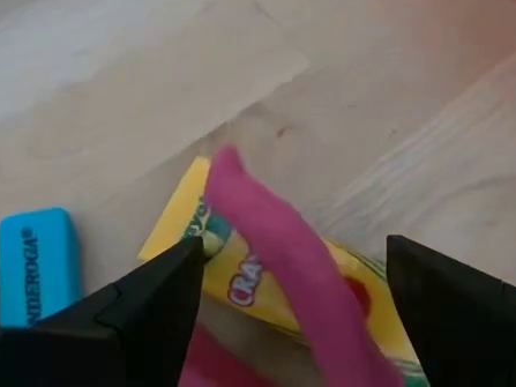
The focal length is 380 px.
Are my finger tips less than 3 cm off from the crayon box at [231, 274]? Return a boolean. true
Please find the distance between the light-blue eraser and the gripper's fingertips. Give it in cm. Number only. 7.7
